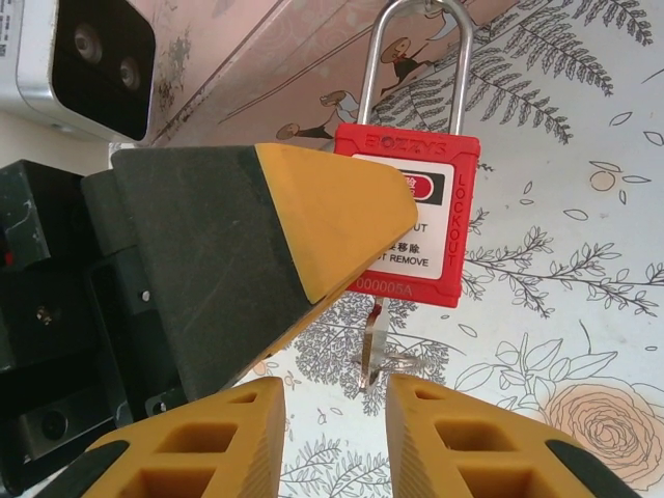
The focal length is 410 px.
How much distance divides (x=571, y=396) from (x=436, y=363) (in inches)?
2.12

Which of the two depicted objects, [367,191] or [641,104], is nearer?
[367,191]

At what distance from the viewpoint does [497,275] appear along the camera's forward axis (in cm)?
16.8

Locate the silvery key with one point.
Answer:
(371, 353)

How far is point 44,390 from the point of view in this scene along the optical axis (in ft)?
0.29

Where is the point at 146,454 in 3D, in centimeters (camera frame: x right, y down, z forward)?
(-2.8, 3.1, 6.1)

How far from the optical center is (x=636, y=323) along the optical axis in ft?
0.46

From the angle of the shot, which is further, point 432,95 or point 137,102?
point 432,95

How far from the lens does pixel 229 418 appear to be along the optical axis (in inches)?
2.83

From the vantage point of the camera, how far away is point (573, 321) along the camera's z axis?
15.3 centimetres

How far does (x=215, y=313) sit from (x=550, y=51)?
0.507 feet

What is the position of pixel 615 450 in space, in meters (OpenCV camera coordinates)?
(0.102, 0.073, 0.146)

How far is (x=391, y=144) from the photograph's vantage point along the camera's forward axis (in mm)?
108

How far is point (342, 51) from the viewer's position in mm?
149

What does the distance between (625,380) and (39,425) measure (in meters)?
0.17

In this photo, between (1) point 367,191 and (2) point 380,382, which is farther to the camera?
(2) point 380,382

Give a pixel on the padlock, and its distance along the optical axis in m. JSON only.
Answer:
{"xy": [438, 234], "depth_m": 0.106}

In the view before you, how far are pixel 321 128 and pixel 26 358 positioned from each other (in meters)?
0.16

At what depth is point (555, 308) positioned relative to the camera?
156 millimetres
